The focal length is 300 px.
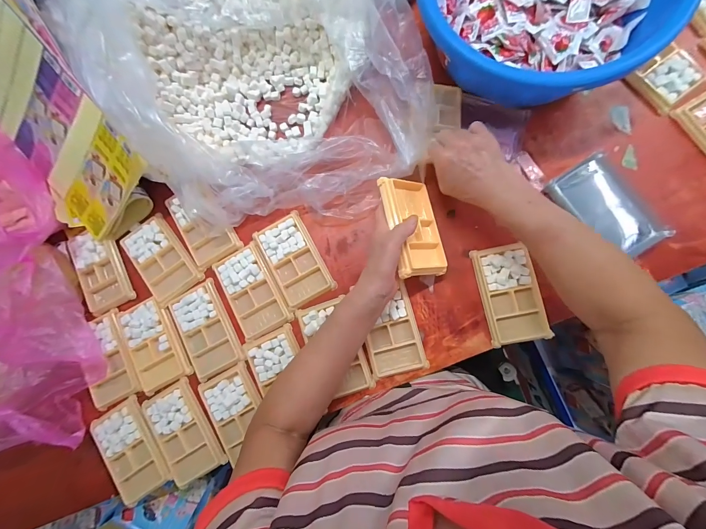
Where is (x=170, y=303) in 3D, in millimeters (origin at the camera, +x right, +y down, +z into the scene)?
(-284, 61, 464)

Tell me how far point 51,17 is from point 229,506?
0.684 m

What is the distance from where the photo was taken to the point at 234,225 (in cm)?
47.3

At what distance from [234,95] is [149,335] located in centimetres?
40.5

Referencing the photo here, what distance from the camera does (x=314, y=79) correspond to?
485 millimetres

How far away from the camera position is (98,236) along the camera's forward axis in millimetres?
475

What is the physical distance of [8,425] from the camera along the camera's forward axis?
405 mm

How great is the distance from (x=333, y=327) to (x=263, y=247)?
0.607ft

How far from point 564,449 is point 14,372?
0.654 m

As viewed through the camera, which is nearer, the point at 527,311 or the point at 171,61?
the point at 527,311

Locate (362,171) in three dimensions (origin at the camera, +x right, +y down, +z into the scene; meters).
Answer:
(0.014, -0.135, 0.430)

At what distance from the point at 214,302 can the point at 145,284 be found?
12.6cm

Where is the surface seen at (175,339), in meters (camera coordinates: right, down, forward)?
(-0.273, 0.116, 0.458)

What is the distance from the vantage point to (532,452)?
233 mm

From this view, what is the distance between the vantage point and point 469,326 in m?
0.430

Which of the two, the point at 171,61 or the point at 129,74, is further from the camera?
the point at 171,61

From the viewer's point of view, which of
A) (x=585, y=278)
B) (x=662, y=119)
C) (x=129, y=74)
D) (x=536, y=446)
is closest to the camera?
(x=536, y=446)

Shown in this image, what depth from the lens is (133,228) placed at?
489 mm

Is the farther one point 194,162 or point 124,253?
point 124,253

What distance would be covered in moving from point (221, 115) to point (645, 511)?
632mm

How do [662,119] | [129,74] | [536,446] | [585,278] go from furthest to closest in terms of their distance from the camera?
[662,119] > [129,74] > [585,278] > [536,446]

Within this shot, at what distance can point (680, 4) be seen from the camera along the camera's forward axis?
0.347m

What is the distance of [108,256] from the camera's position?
1.583ft
